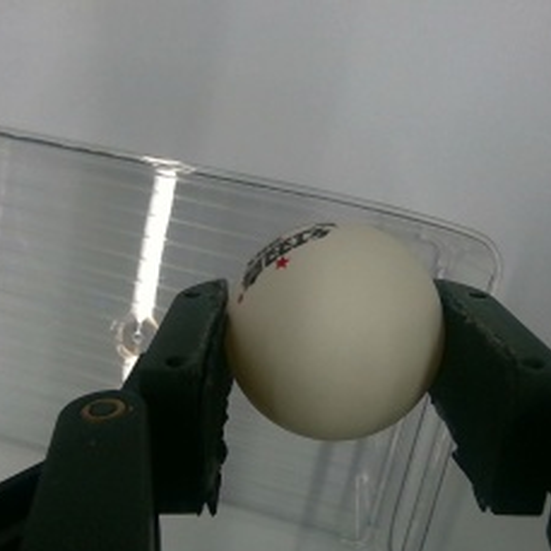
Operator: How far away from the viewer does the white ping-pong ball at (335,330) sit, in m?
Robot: Somewhere near 0.082 meters.
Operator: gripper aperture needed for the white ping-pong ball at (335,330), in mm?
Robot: 37 millimeters wide.
